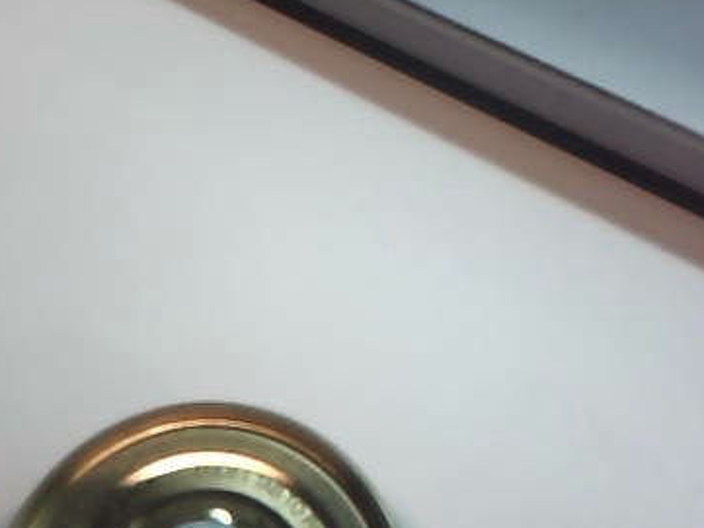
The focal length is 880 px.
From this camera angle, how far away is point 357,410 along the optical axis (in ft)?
0.545

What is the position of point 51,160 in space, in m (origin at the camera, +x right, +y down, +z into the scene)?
(-0.066, -0.023, 0.189)

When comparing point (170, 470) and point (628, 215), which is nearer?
point (170, 470)

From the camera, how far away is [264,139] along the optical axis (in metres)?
0.196

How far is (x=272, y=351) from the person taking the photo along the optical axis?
0.560 feet

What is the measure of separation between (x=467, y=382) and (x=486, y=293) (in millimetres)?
20

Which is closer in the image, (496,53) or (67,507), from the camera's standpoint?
(67,507)

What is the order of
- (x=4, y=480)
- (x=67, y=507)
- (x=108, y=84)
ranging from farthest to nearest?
(x=108, y=84) > (x=4, y=480) > (x=67, y=507)

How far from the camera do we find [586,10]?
0.630 ft

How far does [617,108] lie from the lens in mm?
182

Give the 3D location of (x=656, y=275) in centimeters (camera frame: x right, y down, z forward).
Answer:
(6.1, 0.2, 18.5)

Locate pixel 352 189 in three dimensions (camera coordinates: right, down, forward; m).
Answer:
(0.000, -0.016, 0.191)

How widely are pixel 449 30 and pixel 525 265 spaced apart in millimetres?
52

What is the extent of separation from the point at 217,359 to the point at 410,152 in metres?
0.064

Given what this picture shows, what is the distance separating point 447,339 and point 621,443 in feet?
0.117

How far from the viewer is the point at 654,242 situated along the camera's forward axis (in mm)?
189

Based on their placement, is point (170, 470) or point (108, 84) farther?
point (108, 84)

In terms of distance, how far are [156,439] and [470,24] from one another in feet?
0.367

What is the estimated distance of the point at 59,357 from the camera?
167 millimetres

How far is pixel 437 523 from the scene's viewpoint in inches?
6.18

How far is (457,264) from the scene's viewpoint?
0.601 feet

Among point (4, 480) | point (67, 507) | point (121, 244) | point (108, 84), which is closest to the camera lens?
point (67, 507)

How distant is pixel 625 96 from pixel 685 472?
0.236ft
